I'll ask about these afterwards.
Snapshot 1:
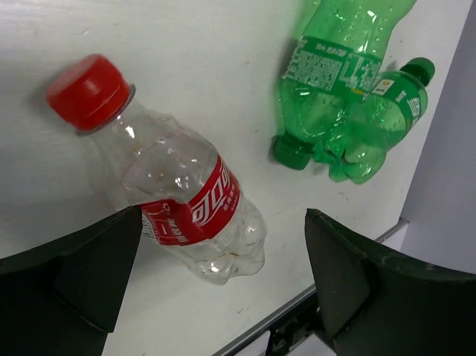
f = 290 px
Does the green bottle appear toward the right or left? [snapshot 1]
Right.
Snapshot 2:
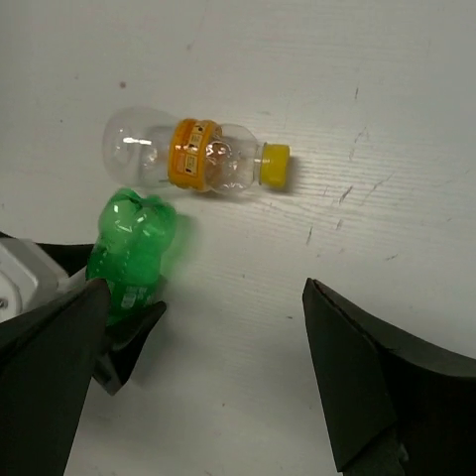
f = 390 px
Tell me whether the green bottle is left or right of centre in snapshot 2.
Left.
